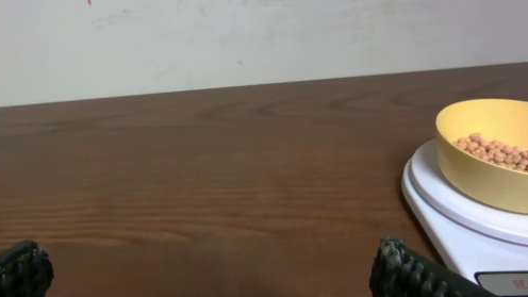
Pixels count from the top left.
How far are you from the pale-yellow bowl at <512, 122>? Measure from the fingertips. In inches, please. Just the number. 13.9
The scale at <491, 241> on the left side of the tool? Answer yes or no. no
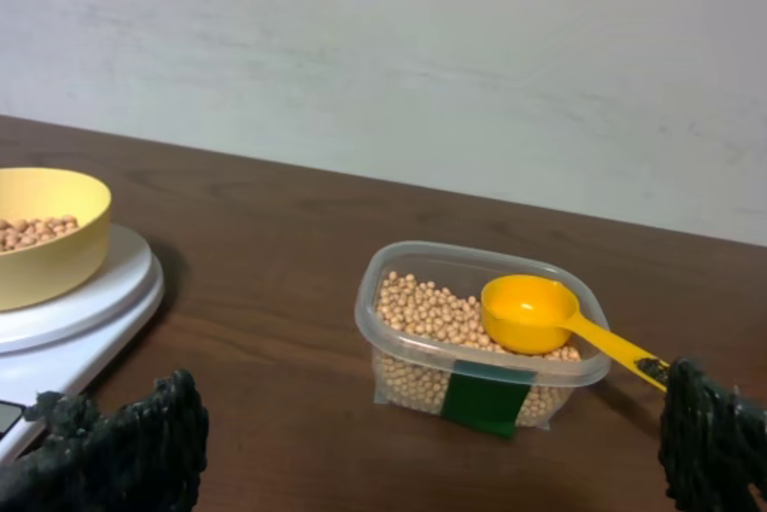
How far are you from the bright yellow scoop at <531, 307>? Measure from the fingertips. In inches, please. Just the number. 9.5
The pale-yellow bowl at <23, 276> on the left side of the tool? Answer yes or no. yes
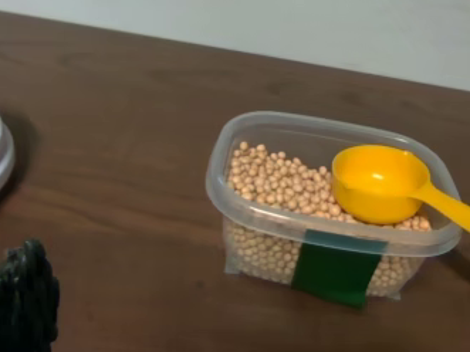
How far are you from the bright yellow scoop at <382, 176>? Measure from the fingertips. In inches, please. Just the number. 9.5
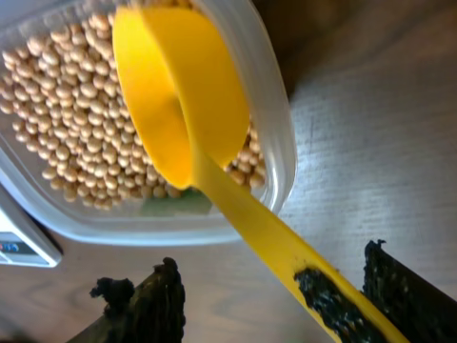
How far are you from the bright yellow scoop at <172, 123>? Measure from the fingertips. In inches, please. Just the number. 3.1
